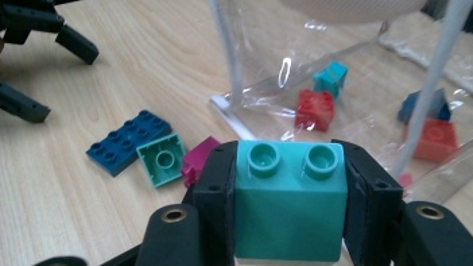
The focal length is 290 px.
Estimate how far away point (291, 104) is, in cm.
29.0
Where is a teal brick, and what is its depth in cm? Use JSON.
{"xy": [329, 78], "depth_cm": 27.5}
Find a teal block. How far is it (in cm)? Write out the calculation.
Pixel: (290, 173)
Edges: (289, 263), (292, 142)
Span in the image = √((292 - 289)² + (263 - 142)²) = 121 px
Physical span ≈ 3.6 cm
Depth = focal length · physical span / span in the image = 290 · 3.6 / 121 = 8.6 cm
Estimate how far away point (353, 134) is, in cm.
26.8
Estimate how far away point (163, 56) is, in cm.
34.4
